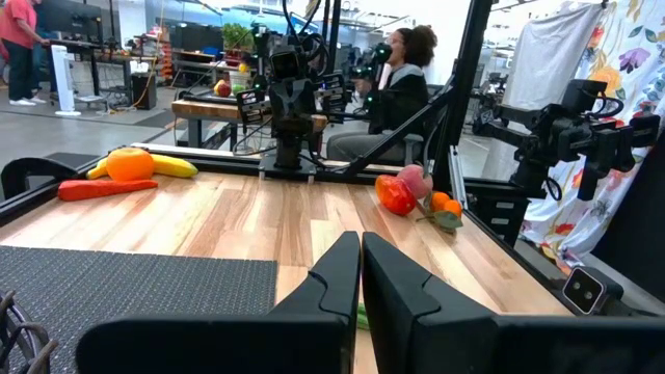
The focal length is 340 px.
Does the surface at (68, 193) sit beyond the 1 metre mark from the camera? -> no
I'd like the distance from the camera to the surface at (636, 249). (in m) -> 1.918 metres
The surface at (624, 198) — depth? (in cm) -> 202.1 centimetres
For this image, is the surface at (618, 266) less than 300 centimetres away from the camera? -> yes
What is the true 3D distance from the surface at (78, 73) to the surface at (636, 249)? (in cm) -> 620.7 centimetres
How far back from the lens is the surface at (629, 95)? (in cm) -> 206.3 centimetres
